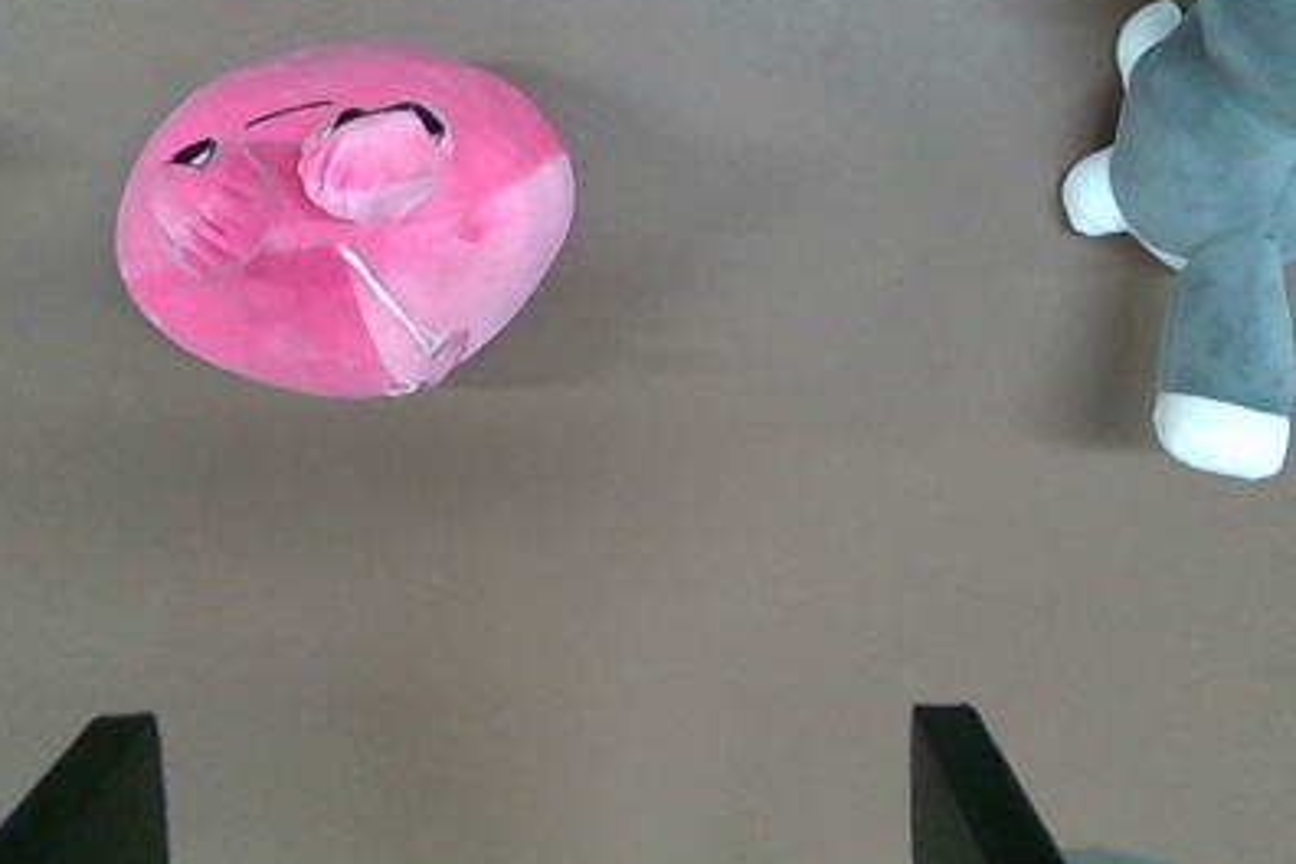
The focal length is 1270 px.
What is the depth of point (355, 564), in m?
0.642
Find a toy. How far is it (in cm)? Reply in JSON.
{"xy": [342, 214], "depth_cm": 42.9}
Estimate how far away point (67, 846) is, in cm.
12.3
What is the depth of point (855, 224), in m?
0.604
